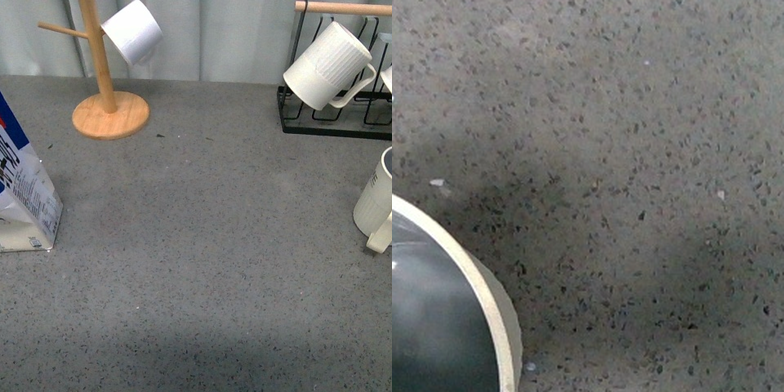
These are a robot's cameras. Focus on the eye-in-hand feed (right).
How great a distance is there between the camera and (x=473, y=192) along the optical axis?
20.2 cm

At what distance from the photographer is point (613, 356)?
0.195 m

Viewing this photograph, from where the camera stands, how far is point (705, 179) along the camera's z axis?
0.209m

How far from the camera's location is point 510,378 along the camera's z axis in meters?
0.102

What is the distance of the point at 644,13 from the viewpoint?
0.219 metres

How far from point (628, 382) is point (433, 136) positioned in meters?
0.108

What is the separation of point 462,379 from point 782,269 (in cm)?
11.4

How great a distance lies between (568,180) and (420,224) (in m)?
0.105

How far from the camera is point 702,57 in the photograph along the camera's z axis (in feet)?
0.712

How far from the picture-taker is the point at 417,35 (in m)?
0.211

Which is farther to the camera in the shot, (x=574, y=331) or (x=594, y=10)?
(x=594, y=10)

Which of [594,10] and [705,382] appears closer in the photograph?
[705,382]

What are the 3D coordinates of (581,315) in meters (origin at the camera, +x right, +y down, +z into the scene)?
(-0.003, 0.041, 0.197)

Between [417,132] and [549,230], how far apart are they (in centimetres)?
5.9

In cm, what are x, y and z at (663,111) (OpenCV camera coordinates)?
(2.6, -2.9, 21.2)

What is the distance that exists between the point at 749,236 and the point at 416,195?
0.116m

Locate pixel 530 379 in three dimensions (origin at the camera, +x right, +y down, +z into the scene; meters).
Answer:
(-0.019, 0.062, 0.192)

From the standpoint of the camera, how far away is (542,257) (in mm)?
199

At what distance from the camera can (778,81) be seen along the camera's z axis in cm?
21.7

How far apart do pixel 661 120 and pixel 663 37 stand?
0.102 feet
